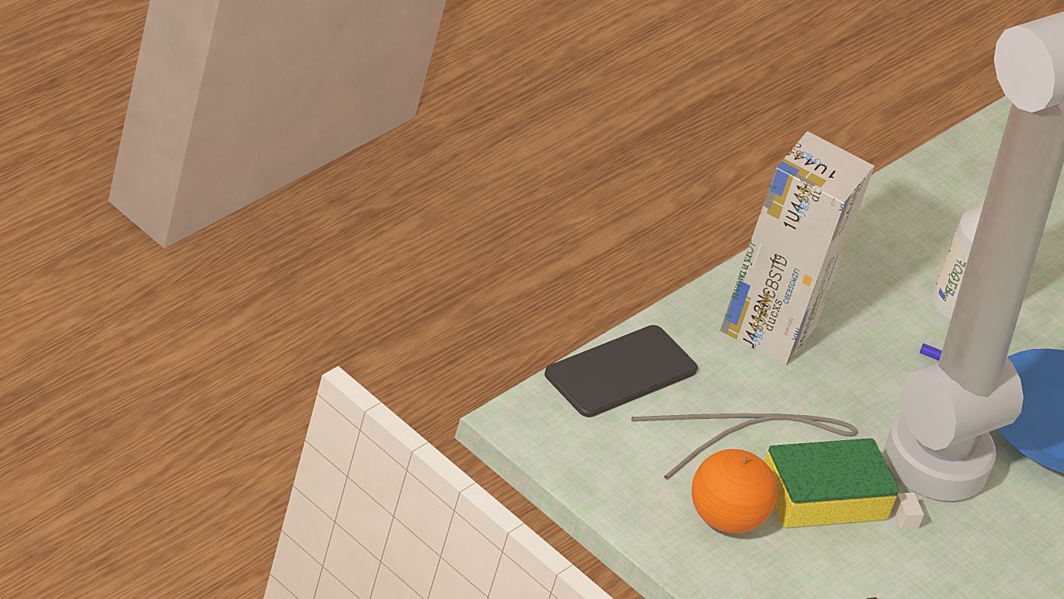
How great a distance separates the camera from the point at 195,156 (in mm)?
5373

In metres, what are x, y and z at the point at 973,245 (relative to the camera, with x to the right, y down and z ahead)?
(0.402, -0.049, 3.974)

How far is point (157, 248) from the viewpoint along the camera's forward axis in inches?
214.88

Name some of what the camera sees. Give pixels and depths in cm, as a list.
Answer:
- phone (620, 370): 413.5 cm
- block (907, 511): 406.5 cm

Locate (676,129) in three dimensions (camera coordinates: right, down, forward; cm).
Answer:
(19.4, -22.7, 585.3)

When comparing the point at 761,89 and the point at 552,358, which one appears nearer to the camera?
the point at 552,358

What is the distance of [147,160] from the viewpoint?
5406 millimetres

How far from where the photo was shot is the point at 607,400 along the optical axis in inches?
161.42

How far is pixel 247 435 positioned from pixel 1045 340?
127.1cm

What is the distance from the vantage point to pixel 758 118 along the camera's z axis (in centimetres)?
590.8

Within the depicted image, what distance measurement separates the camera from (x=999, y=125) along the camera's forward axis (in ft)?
14.922

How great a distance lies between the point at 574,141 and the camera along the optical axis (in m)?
5.787

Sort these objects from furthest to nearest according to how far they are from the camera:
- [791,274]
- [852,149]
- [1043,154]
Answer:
[852,149] > [791,274] > [1043,154]

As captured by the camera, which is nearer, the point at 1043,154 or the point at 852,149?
the point at 1043,154

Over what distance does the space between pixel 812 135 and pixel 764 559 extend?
0.413 metres

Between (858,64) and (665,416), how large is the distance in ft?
6.595

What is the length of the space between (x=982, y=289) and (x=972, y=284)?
0.012 m

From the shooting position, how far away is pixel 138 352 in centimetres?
531.6
